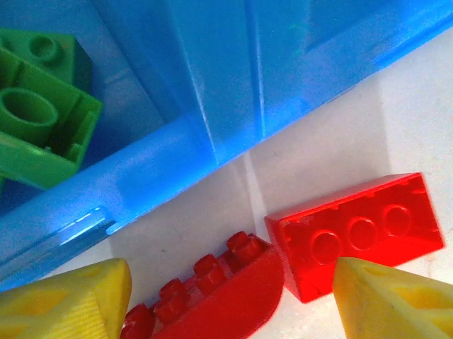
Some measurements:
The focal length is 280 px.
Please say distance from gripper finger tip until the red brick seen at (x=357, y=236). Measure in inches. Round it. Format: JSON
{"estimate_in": 2}
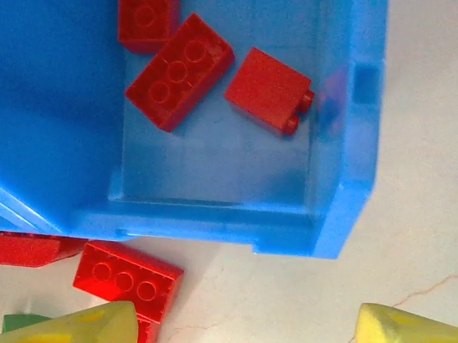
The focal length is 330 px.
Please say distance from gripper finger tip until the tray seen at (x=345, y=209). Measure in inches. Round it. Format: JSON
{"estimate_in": 2}
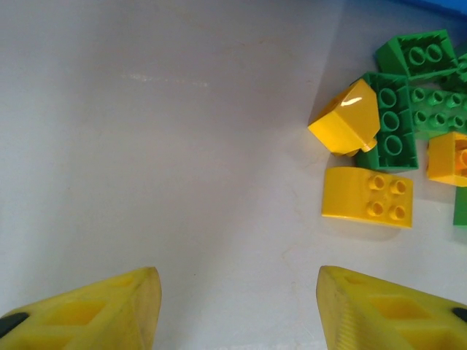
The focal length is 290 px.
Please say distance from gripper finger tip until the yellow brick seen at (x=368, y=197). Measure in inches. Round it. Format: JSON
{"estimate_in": 4}
